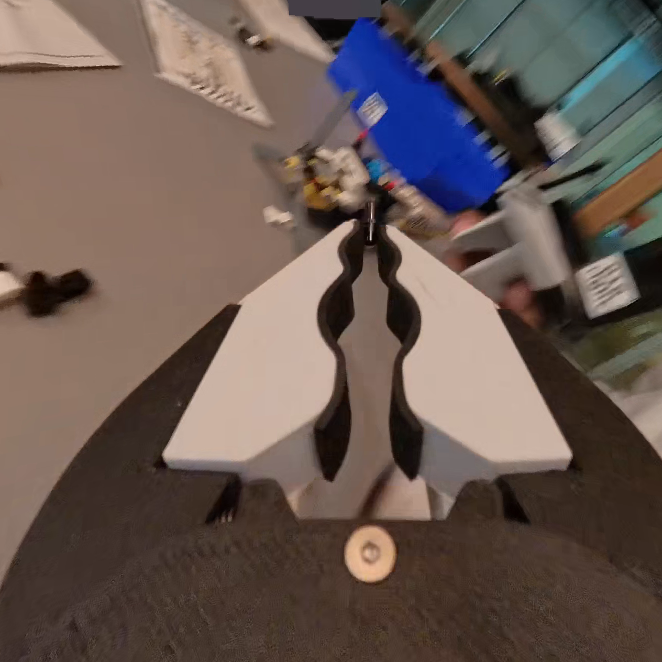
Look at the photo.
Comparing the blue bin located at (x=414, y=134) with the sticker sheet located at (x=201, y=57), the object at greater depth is the blue bin.
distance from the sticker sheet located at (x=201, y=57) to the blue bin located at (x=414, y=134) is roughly 28.5 cm
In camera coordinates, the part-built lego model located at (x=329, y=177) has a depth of 30.9 cm.
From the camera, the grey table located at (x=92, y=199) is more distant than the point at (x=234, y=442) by 13.8 cm.
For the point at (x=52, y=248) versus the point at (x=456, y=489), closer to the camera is the point at (x=456, y=489).
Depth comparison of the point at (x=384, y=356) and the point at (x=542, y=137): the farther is the point at (x=542, y=137).
